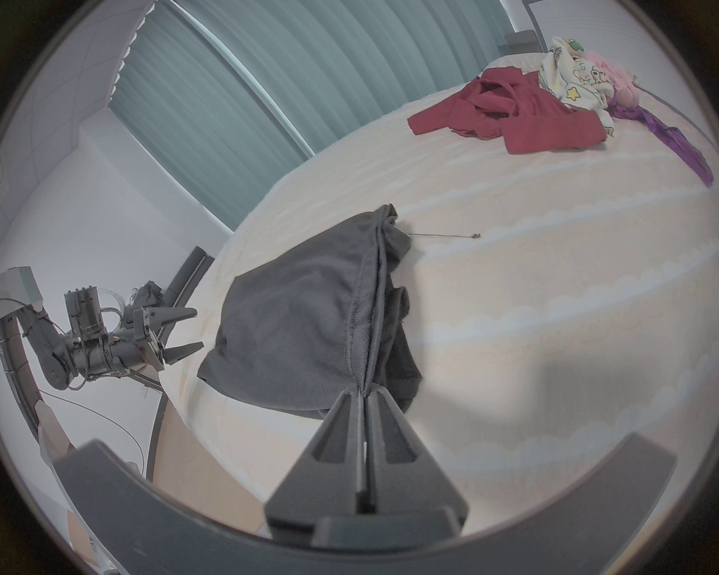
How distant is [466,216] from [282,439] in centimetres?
25.2

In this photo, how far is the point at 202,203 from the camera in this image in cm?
183.0

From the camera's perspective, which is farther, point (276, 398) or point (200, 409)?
point (200, 409)

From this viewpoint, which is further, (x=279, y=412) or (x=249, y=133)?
(x=249, y=133)

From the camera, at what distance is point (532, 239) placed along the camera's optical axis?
11.5cm

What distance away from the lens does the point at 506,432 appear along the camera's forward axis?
0.220 feet

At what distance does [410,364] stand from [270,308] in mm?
150

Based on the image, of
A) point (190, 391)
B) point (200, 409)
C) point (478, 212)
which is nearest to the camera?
point (478, 212)

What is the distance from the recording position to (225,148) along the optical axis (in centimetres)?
131.4

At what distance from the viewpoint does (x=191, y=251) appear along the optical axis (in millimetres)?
1741

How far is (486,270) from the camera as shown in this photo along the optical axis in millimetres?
126

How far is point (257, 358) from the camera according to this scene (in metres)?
0.168

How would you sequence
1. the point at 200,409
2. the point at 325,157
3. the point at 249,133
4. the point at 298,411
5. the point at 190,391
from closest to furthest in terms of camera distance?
the point at 298,411
the point at 200,409
the point at 190,391
the point at 325,157
the point at 249,133

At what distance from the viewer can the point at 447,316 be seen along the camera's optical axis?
124 millimetres

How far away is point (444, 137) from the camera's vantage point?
293 mm

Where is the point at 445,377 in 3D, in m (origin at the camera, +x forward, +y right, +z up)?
(0.101, 0.050, -0.052)

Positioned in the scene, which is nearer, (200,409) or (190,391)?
(200,409)

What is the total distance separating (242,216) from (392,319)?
248.1 centimetres

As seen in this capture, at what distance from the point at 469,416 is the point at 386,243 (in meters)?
0.130

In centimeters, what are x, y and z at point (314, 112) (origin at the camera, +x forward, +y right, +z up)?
(110.7, -33.0, 129.6)

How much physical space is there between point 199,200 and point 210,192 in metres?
0.272

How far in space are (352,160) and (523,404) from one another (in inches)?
23.71

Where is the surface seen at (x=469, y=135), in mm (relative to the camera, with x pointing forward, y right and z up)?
(245, 184, 254)
